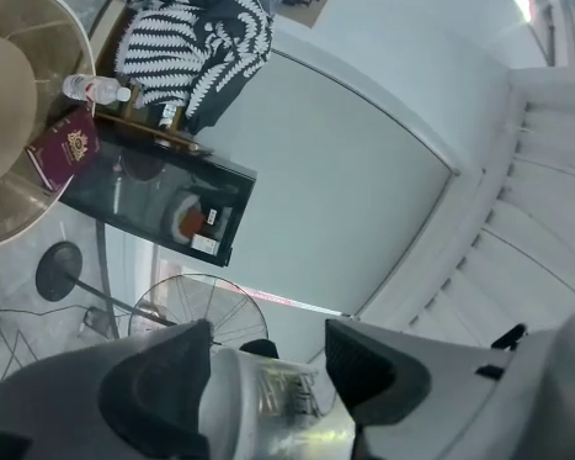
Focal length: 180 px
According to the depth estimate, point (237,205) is 66.0 cm from the camera.
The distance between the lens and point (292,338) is 193.0 cm.
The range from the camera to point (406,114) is 102.5 cm.
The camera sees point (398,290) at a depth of 162.7 cm.
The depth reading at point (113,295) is 123.8 cm.
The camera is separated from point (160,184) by 58.5 cm.
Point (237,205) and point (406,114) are 126.5 cm apart.
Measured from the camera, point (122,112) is 51.8 cm away.
